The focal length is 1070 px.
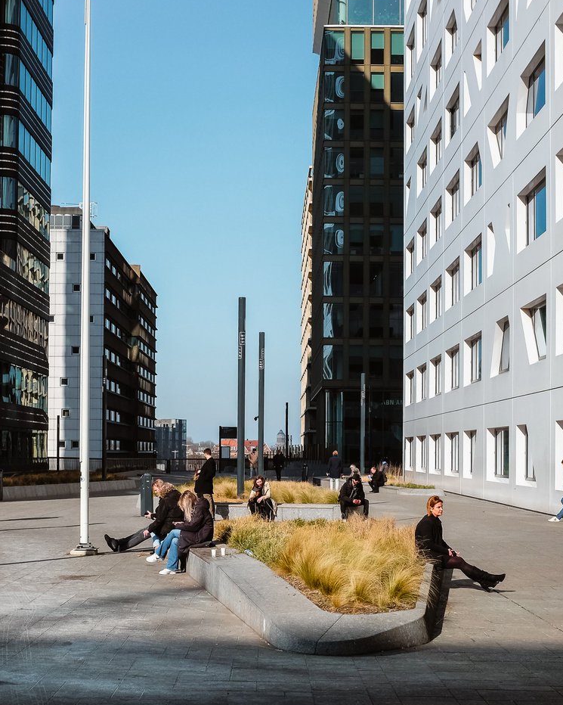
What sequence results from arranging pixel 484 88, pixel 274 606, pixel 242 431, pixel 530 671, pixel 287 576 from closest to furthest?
1. pixel 530 671
2. pixel 274 606
3. pixel 287 576
4. pixel 242 431
5. pixel 484 88

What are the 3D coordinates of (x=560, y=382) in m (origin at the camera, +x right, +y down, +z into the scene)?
(7.34, 0.78, 28.23)

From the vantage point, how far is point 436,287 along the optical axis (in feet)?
168

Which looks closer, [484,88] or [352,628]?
[352,628]

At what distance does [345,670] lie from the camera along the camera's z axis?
8781 mm

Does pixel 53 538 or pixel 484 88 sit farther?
pixel 484 88

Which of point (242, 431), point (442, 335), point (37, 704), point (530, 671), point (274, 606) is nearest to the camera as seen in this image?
point (37, 704)

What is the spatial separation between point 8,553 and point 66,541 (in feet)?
7.42

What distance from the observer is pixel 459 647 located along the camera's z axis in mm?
9863

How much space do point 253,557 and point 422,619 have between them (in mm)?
4767

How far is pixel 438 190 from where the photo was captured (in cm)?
4929

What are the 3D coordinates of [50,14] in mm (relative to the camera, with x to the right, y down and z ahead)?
(-14011, -20441, 64630)

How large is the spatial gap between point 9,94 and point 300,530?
4579 cm

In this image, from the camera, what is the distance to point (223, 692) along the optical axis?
796 centimetres

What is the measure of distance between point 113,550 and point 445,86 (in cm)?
3445

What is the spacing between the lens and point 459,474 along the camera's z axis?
4354 cm

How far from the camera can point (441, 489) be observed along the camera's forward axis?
46285 millimetres

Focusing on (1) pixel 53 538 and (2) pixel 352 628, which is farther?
(1) pixel 53 538

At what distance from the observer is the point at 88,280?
18.7 m

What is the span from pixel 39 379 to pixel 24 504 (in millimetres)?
31583

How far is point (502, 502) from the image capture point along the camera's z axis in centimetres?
3491

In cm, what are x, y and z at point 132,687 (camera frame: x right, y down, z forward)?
(-110, 249, 805)

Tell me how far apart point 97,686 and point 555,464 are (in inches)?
879
